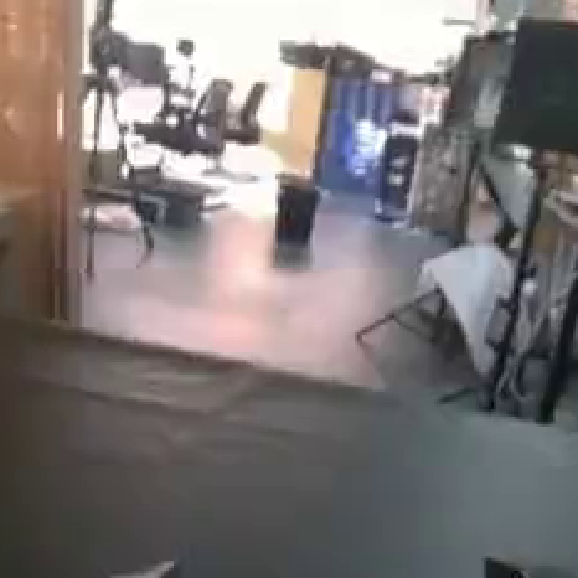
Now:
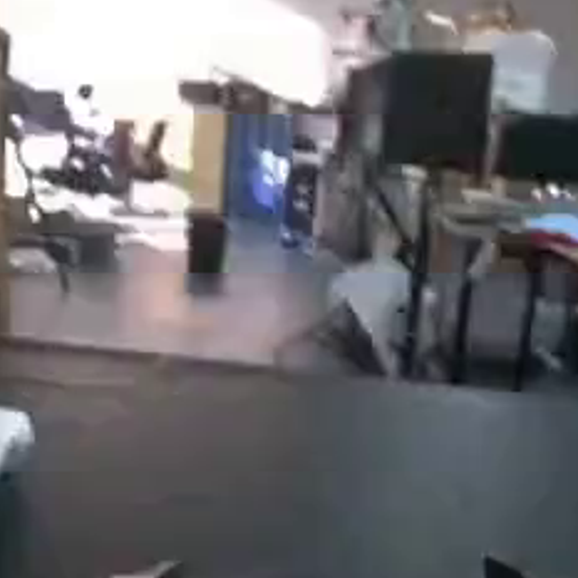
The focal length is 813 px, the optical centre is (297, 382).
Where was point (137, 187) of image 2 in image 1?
[230, 148]
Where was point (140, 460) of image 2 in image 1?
[220, 533]
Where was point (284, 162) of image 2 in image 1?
[382, 132]
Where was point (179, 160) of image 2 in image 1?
[275, 123]
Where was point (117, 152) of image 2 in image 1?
[213, 111]
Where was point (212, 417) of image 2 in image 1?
[315, 469]
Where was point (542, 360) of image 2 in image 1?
out of view
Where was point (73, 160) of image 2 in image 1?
[167, 116]
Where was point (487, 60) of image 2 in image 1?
out of view
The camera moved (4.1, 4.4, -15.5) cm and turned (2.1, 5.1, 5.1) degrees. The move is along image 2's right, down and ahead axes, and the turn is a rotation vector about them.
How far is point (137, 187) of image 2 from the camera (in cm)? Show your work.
In image 1: (230, 148)
Lens distortion: small
Without the rotation = (230, 148) rotated by (-2.1, -5.1, -5.1) degrees = (138, 187)
Shift in x = 138 - 137 = 1 px, too small to triangulate
Estimated depth ~ 616.4 cm
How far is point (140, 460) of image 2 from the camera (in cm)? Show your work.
In image 1: (220, 533)
Lens distortion: small
Without the rotation = (220, 533) rotated by (-2.1, -5.1, -5.1) degrees = (161, 576)
Shift in y = 576 - 460 = 116 px
Pixels from centre = 576 - 382 = 194 px
Depth = (focal length * move down - pixels from centre * move ahead) / shift = (813 * 4.4 - 194 * (-15.5)) / 116 = (3577.2 - (-3007)) / 116 = 6584.2 / 116 = 56.8 cm
